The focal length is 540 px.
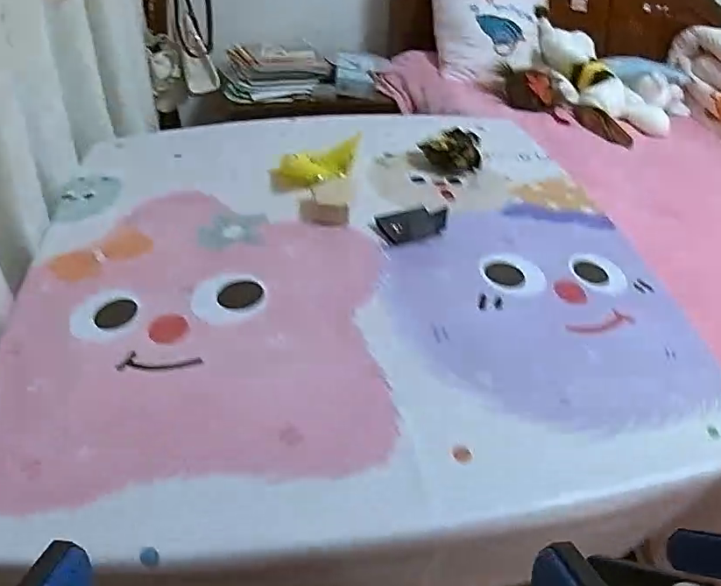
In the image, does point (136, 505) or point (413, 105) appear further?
point (413, 105)

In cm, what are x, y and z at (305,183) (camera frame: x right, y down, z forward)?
(-6.2, -12.8, 61.8)

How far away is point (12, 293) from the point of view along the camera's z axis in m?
0.477

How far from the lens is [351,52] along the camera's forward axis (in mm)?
1557

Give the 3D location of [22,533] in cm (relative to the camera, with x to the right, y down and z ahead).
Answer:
(-22.1, 14.9, 27.6)

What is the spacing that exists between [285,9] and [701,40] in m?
1.452

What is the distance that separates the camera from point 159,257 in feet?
1.655

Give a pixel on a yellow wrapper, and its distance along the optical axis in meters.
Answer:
(316, 163), 0.620 meters

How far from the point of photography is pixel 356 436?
1.165ft

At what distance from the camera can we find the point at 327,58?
4.791 ft

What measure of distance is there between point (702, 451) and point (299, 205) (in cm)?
46.0

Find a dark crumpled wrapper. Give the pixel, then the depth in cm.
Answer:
[449, 146], 63.5 cm

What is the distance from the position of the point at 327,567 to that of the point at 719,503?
35.9 centimetres

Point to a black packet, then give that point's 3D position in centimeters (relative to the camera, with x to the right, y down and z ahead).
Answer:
[409,227], at (4.9, -6.6, 53.6)

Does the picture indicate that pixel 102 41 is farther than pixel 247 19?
No

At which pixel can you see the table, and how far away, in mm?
(307, 504), 313 mm

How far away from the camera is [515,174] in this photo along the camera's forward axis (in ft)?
2.237

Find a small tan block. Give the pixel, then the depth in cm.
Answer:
(323, 210), 54.6 cm

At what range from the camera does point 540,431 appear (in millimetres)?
367

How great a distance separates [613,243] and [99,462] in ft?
1.832

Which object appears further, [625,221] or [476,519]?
[625,221]

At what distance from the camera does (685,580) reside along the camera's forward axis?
12.1 cm
